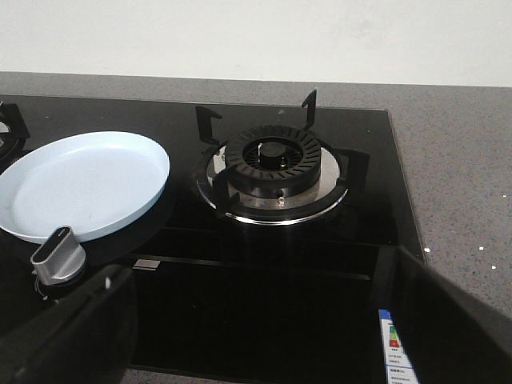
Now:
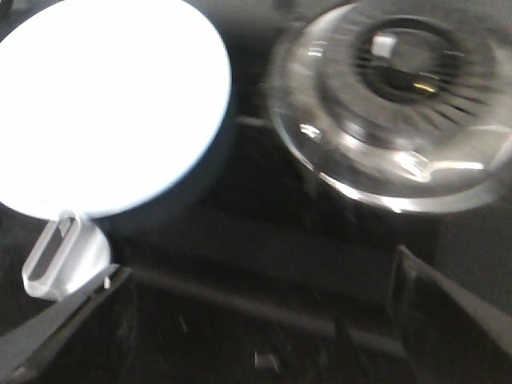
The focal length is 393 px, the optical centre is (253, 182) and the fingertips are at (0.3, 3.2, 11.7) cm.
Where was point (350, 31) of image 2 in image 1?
[239, 143]
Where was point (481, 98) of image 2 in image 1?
[316, 160]
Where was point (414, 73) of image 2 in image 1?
[277, 157]
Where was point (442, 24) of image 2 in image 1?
[290, 138]
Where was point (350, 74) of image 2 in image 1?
[242, 159]
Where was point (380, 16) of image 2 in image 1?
[255, 137]
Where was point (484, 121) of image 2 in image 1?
[320, 173]
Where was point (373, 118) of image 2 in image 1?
[255, 176]
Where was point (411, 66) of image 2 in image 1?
[274, 154]
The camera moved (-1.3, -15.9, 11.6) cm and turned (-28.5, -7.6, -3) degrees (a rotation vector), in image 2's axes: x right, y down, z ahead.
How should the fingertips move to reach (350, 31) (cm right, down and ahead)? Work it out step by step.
Same point in image 1: (239, 143)
Lens distortion: small
Corrected for the turn = (239, 143) rotated by (28.5, 7.6, 3) degrees = (303, -85)
Parallax in y = -85 - 31 = -116 px
Pixels from centre = -85 - 182 = -267 px
Depth = (focal length * move down - pixels from centre * move ahead) / parallax = (393 * (-15.9) - (-267) * 11.6) / (-116) = (-6248.7 - (-3097.2)) / (-116) = -3151.5 / (-116) = 27.2 cm
Right of the camera = (x - centre x) * depth / focal length = (350 - 253) * 27.2 / 393 = 6.7 cm
Down from the camera = (y - centre y) * depth / focal length = (31 - 182) * 27.2 / 393 = -10.5 cm
Offset = (right, down, depth) - fingertips = (6.7, -10.5, 27.2) - (0.3, 3.2, 11.7) = (6.4, -13.7, 15.5) cm
Between the fingers? no
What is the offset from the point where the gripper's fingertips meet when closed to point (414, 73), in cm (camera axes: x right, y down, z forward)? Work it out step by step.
Same point in image 1: (277, 157)
Lens distortion: small
Corrected for the turn = (277, 157) rotated by (28.5, 7.6, 3) degrees = (348, -65)
Parallax in y = -65 - 73 = -138 px
Pixels from centre = -65 - 182 = -247 px
Depth = (focal length * move down - pixels from centre * move ahead) / parallax = (393 * (-15.9) - (-247) * 11.6) / (-138) = (-6248.7 - (-2865.2)) / (-138) = -3383.5 / (-138) = 24.5 cm
Right of the camera = (x - centre x) * depth / focal length = (414 - 253) * 24.5 / 393 = 10.0 cm
Down from the camera = (y - centre y) * depth / focal length = (73 - 182) * 24.5 / 393 = -6.8 cm
Offset = (right, down, depth) - fingertips = (10.0, -6.8, 24.5) - (0.3, 3.2, 11.7) = (9.7, -10.0, 12.8) cm
Between the fingers? no
